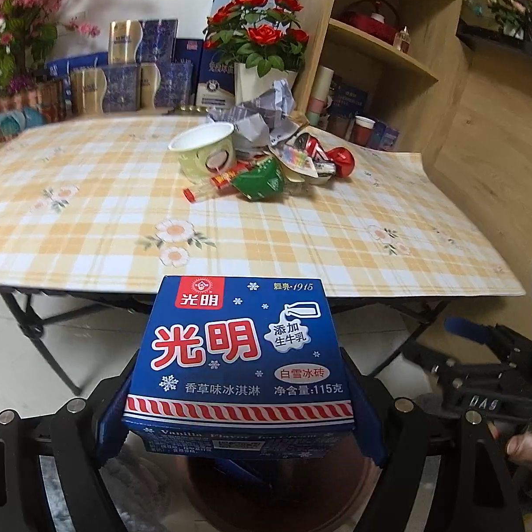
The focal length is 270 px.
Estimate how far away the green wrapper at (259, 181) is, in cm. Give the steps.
Actual size ≈ 4.2 cm
Edge pixels: (252, 168), (269, 199)
Size in pixels = √((269 - 252)² + (199 - 168)²) = 35 px
Depth = focal length · actual size / size in pixels = 270 · 4.2 / 35 = 32.4 cm
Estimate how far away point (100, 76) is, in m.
0.580
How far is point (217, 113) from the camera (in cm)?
33.1
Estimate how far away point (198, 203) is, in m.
0.304
